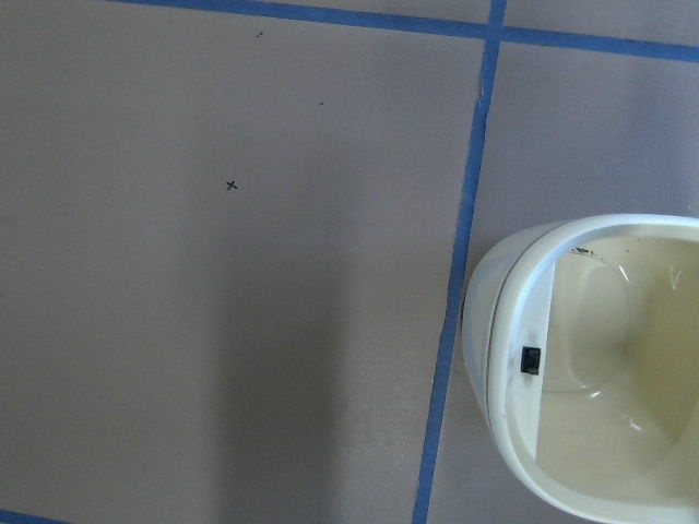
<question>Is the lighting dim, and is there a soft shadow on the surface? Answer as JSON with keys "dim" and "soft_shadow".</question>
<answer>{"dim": true, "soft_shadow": true}</answer>
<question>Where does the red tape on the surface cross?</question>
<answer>The tape is blue, not red, and it crosses near the top, right of center.</answer>
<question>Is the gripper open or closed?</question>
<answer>Can't tell; no gripper fingers visible.</answer>
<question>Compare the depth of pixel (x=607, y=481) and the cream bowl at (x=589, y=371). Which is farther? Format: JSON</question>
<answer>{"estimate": "cream bowl at (x=589, y=371)"}</answer>
